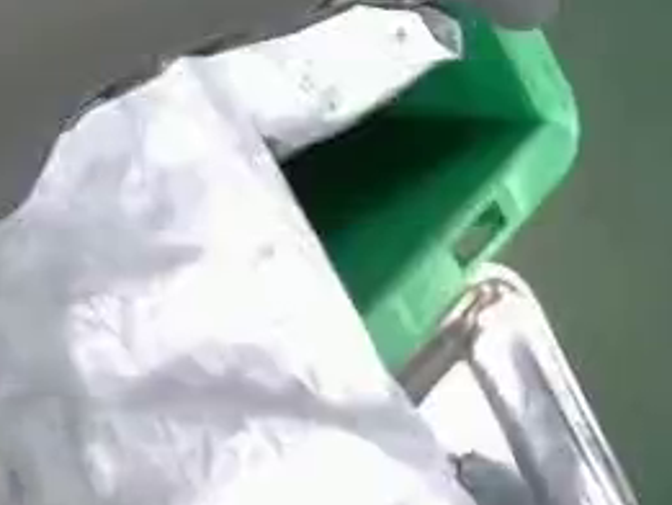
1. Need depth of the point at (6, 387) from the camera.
6.5 inches
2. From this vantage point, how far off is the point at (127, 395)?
6.5 inches
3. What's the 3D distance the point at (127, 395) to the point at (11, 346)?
0.7 inches
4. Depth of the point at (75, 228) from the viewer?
6.8 inches
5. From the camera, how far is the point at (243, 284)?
7.0 inches
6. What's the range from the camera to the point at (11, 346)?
6.5 inches
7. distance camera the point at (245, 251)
7.1 inches
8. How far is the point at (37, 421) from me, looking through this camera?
6.4 inches
